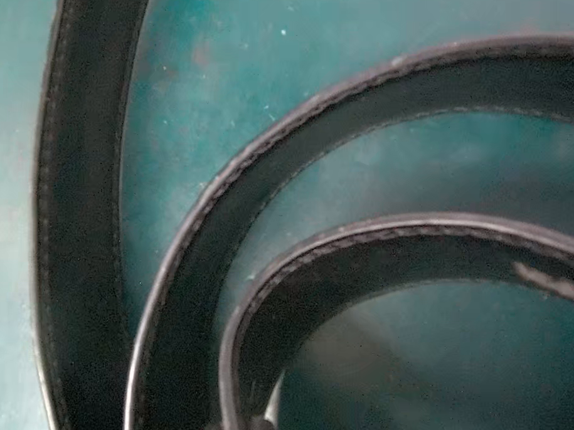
Along the camera's viewing axis, the spot at pixel (379, 342) is 12cm out.
A straight line from the spot at pixel (471, 331) to the spot at pixel (235, 25) would be 11cm long.
From where the picture was taken, the spot at pixel (288, 55) is about 13cm away.
From the viewpoint of this photo, the spot at pixel (235, 25) is 14cm away.
From the viewpoint of this photo, the spot at pixel (376, 14) is 13cm away.
From the viewpoint of this photo, the spot at pixel (464, 423) is 11cm away.
Straight-line distance, the spot at pixel (288, 55) to the spot at pixel (376, 14): 3cm.
The estimated distance from the spot at pixel (379, 342) to the spot at pixel (196, 73) is 10cm.
